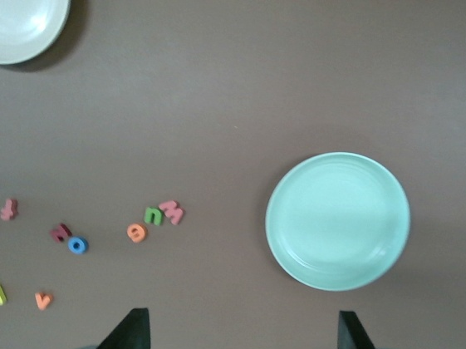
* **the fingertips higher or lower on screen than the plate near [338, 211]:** lower
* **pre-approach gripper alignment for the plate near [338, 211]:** 115 millimeters to the right / 9 millimeters up
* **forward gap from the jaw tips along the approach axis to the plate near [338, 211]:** 302 millimeters
